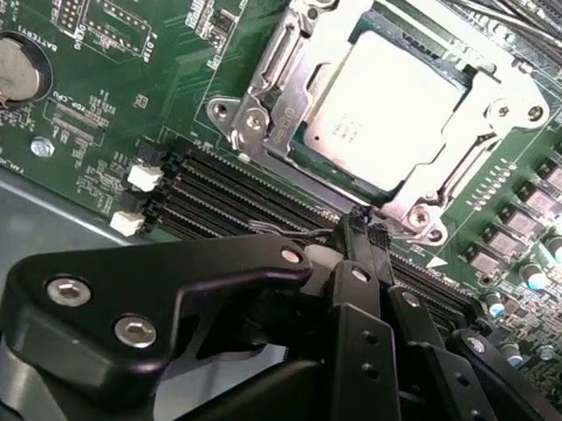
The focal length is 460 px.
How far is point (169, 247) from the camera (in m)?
0.09
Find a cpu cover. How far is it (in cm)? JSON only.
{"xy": [283, 73], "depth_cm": 14.9}
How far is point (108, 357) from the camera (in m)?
0.07
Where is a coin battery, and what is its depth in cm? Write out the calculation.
Location: (9, 67)
Endpoints: (11, 33), (17, 104)
Apparent size = sqrt((17 - 11)^2 + (104 - 33)^2) = 71 px
True size ≈ 2.2 cm
Depth = focal length * true size / apparent size = 460 * 2.2 / 71 = 14.3 cm
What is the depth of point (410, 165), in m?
0.16
